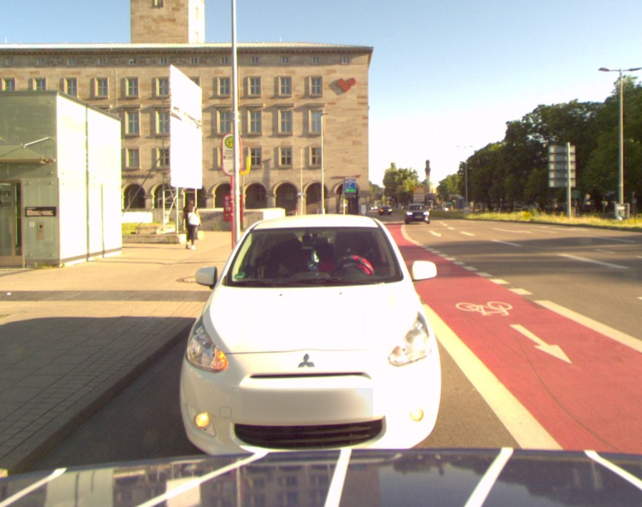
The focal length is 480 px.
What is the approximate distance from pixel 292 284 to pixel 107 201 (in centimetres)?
1127

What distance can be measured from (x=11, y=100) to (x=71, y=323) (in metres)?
7.48

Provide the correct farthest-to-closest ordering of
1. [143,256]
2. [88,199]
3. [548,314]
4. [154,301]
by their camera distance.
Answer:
[143,256] → [88,199] → [154,301] → [548,314]

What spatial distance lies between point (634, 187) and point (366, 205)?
3416 centimetres

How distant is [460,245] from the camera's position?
17.7 metres

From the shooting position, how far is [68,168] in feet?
39.5

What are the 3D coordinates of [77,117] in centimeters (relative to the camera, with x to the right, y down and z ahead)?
(-621, -353, 1229)

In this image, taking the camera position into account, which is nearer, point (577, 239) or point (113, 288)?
point (113, 288)

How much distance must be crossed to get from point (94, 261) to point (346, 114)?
45306 millimetres

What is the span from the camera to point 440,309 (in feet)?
24.7

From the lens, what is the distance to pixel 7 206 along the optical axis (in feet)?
39.3

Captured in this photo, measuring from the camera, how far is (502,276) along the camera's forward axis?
10307 millimetres

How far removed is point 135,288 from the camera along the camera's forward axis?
954cm

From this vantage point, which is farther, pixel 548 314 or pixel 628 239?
pixel 628 239

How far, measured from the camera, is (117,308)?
7.81 m

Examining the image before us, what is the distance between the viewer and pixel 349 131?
180 ft

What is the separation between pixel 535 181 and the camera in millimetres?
70536

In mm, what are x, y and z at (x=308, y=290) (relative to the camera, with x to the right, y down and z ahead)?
(-94, 298, 4021)

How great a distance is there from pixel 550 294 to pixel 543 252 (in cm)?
691

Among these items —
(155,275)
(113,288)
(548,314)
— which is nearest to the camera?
(548,314)

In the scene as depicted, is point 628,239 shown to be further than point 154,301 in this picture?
Yes

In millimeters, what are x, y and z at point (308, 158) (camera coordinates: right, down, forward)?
(-1287, -11356, 55360)

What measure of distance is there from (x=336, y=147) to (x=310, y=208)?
8.65 meters
